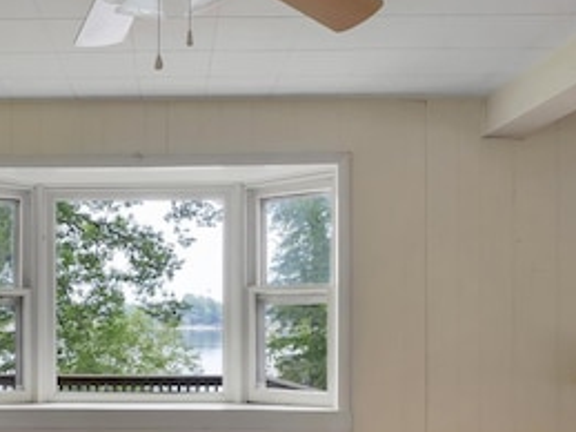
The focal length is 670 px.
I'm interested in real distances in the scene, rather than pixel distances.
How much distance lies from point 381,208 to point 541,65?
0.83 meters

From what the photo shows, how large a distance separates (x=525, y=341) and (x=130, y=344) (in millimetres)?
1880

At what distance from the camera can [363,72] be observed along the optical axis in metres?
3.06

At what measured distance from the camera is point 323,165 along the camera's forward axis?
11.0 ft

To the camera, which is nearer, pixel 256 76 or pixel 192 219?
pixel 256 76

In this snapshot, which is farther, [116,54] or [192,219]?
[192,219]

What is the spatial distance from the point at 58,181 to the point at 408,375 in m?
1.95

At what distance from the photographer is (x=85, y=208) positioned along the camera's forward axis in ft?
11.2

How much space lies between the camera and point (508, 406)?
10.9 ft

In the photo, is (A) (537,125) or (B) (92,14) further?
(A) (537,125)

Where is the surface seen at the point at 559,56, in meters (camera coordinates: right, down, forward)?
(0.97, -0.57, 2.92)

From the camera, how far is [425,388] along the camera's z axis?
327 centimetres

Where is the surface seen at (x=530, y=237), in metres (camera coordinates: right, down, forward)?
(1.08, 0.12, 3.45)

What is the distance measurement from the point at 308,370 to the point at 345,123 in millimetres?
1200

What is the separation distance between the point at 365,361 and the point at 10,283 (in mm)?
1802

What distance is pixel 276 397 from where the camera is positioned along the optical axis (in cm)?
336

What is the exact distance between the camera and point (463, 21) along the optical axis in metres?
2.62

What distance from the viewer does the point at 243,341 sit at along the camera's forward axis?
3.43 metres

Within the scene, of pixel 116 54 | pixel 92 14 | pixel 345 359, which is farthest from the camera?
pixel 345 359

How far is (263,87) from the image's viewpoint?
3.16 meters

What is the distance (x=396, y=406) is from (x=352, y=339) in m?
0.37

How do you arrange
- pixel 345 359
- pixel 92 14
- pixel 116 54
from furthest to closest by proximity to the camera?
1. pixel 345 359
2. pixel 116 54
3. pixel 92 14

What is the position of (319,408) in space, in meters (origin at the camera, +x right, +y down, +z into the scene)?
(0.14, 0.92, 3.22)
